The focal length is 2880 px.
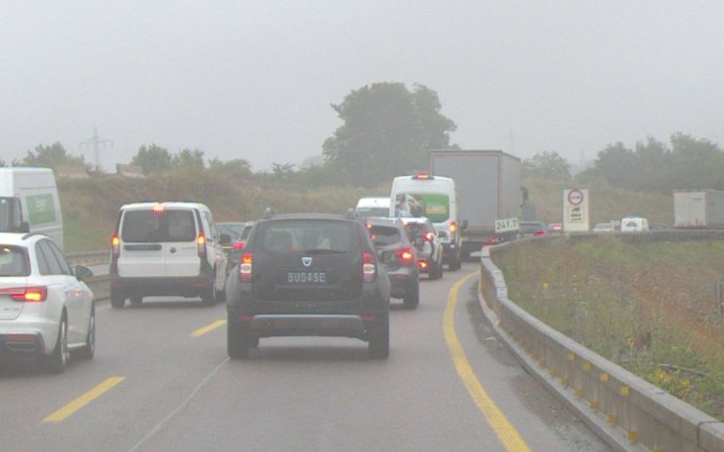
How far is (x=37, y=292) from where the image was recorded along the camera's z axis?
27.6 metres

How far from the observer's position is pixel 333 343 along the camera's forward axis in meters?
31.0

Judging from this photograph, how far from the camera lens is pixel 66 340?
27.7 metres

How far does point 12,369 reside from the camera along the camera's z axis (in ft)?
90.5

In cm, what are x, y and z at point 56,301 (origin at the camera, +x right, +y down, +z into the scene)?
(-293, 72, 2769)

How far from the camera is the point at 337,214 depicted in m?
31.0

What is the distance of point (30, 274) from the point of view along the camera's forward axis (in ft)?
90.7

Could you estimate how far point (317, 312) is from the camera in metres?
30.9

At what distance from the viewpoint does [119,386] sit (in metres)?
26.3

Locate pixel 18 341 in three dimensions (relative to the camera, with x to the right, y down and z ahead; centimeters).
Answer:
(-325, 109, 2730)

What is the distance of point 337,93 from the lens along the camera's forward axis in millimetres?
31058

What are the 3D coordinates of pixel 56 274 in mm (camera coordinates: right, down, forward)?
(-2959, 469, 27956)
